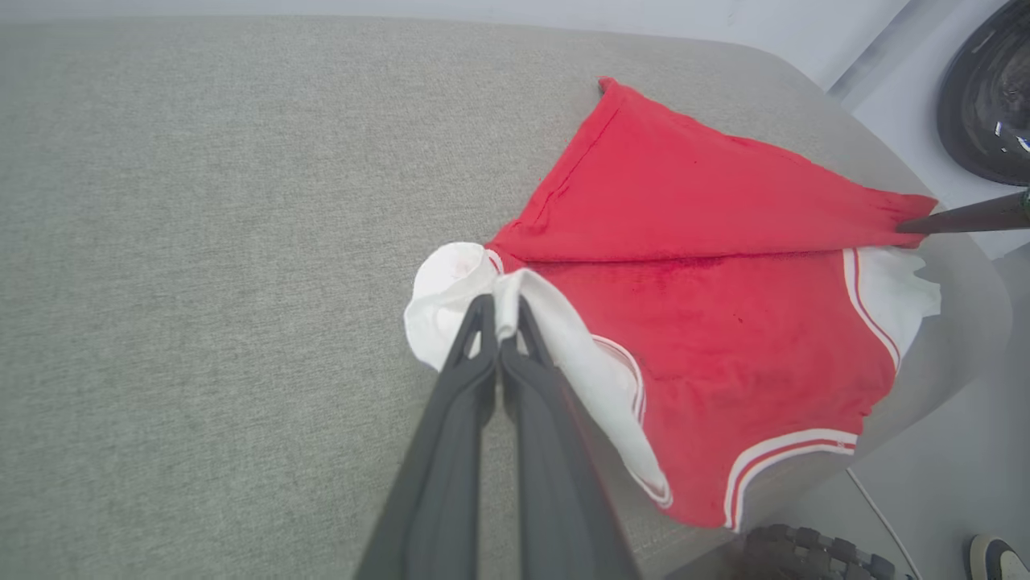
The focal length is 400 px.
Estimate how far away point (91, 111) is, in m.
0.24
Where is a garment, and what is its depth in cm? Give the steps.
Position in the image: (695, 238)
Edge pixels: (538, 188), (873, 403)
Span in the image = √((873 − 538)² + (403 − 188)²) = 398 px
True span ≈ 27.9 cm
Depth = focal length × true span ÷ span in the image = 400 × 27.9 ÷ 398 = 28.0 cm
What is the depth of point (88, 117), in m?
0.24
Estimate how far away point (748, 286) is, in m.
0.28
